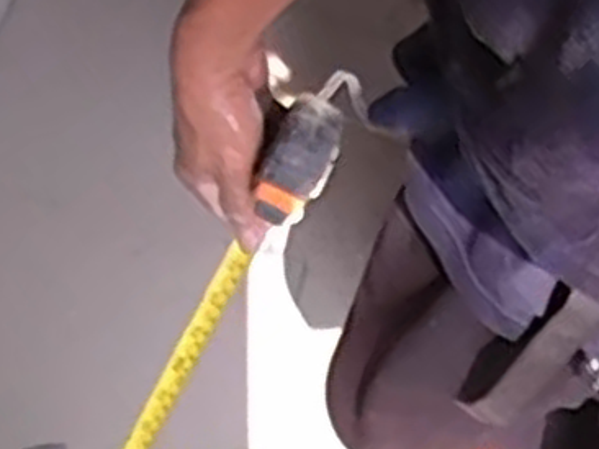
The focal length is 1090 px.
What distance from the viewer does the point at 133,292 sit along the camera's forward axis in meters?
1.357

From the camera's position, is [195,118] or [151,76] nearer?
[195,118]

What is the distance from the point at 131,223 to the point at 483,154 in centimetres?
98.2

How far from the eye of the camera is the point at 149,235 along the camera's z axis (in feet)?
4.544

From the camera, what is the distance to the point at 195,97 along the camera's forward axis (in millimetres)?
586

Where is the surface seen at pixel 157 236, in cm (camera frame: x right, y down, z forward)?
(-18.1, 1.6, 138.2)

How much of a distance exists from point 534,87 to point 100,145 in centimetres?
114.5

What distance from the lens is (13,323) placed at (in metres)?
1.326

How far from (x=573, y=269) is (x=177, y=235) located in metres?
0.969

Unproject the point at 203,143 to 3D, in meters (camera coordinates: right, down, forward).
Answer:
(-0.054, -0.045, 0.604)

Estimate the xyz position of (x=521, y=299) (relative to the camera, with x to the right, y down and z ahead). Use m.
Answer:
(0.115, 0.039, 0.584)

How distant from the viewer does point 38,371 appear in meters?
1.302

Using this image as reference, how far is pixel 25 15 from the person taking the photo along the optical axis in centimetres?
152.0

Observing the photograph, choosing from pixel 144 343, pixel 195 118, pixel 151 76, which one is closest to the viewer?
pixel 195 118

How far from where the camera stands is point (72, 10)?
5.089 feet

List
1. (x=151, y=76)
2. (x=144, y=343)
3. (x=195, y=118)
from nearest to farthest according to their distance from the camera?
(x=195, y=118) < (x=144, y=343) < (x=151, y=76)

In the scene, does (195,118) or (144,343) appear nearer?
(195,118)

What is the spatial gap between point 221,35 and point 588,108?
0.271 metres

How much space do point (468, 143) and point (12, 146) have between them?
1072mm

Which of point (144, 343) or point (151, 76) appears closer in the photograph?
point (144, 343)

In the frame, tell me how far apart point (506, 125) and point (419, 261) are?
27.9 cm

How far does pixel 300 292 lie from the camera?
4.337 feet

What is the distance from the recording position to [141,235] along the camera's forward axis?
1.387 m
